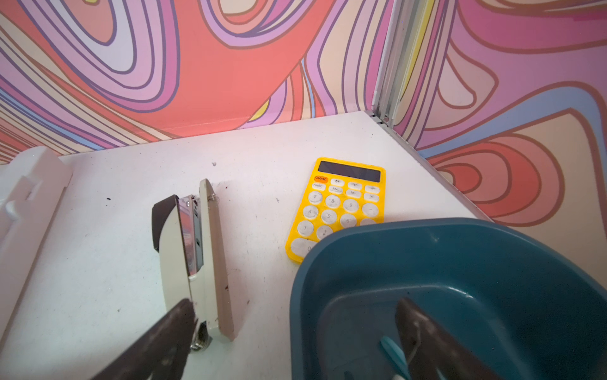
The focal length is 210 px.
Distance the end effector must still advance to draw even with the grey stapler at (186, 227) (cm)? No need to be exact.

11 cm

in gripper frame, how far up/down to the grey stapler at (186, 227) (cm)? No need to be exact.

down by 4 cm

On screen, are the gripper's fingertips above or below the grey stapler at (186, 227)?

below

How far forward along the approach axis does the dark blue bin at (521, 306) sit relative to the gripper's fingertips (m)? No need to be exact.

0.03 m

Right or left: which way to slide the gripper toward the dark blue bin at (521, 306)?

right

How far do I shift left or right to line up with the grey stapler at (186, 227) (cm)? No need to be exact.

left by 11 cm

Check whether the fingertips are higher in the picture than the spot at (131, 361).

yes

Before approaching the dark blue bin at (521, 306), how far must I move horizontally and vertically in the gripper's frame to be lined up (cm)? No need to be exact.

right by 15 cm, down by 4 cm

